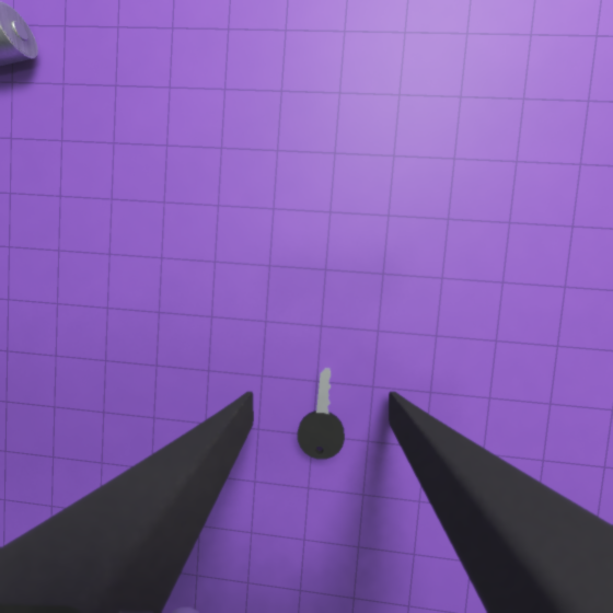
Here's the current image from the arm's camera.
Query: In which lateral direction, left or right, does the point at column 20, row 374 sit relative to the gripper?
Result: left
Query: Looking down the gripper's axis, how far ahead of the tips is the point at column 150, row 212 (millimeters)?
Result: 7
Query: How big is the sideways gap from the hand to the point at column 279, row 569, and which way (millimeters)? Count right as positive.
Result: -22
Query: Find the left/right offset of the point at column 150, row 212 relative to the tips of the gripper. Report lengths in millimeters. Count right as positive.
Result: -88
Query: Where is the key at column 321, row 426 relative to my fingertips, in my own frame (millimeters)? Count right and down and forward as positive.
Result: (0, 10, 2)
